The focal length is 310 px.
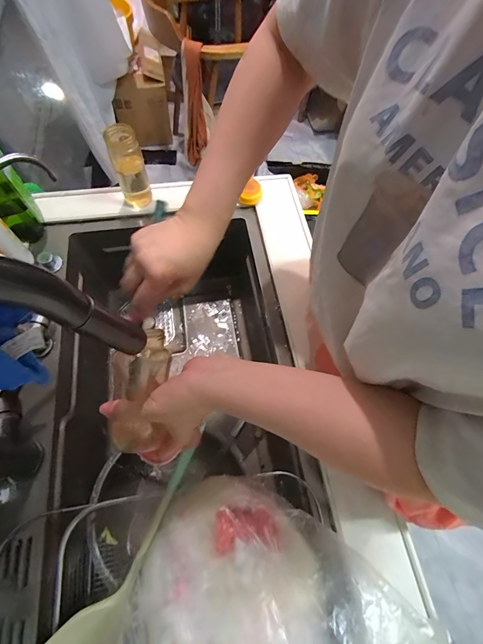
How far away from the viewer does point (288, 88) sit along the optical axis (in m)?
0.341

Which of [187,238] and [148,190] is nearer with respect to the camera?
[187,238]

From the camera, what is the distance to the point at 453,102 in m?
0.175

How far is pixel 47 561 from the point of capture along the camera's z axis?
401mm

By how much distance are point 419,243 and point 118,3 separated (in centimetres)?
208.1

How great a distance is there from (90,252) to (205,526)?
0.537m

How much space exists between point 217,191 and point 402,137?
0.666ft

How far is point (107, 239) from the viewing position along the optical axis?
64.2 centimetres

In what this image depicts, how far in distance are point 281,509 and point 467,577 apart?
3.781 feet

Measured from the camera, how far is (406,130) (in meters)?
0.196

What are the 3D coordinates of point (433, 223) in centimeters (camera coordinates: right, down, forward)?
(10.5, -5.4, 16.9)

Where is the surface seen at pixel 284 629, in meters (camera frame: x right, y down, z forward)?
(0.040, 0.289, 0.291)

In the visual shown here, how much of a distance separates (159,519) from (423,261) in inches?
17.67

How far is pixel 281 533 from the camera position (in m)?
0.388

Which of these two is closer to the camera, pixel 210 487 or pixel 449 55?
pixel 449 55

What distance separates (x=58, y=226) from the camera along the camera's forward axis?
612 mm

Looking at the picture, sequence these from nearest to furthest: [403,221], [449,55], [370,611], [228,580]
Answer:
[449,55], [403,221], [370,611], [228,580]

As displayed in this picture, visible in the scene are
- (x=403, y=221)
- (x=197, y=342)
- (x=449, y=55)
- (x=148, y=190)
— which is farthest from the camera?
(x=197, y=342)

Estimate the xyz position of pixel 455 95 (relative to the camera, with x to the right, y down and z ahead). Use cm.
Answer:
(12.0, -12.7, 17.4)

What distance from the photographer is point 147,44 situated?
63.41 inches

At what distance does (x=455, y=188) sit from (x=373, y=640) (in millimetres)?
400

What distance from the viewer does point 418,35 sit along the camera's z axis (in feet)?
0.622

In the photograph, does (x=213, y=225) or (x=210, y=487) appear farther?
(x=210, y=487)
